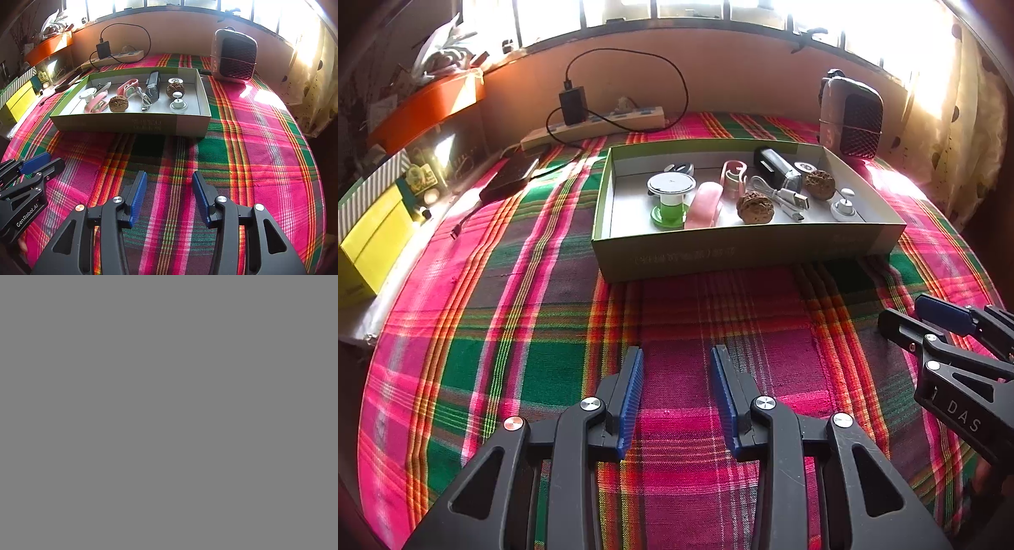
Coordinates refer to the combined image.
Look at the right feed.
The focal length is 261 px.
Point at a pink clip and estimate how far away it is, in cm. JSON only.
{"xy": [704, 205], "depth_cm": 17.0}
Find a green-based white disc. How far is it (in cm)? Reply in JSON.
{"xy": [671, 197], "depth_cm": 17.3}
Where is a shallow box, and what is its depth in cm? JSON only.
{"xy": [743, 254], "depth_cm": 15.3}
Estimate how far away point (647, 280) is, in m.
0.16
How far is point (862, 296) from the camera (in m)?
0.15
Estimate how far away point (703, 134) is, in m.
0.34
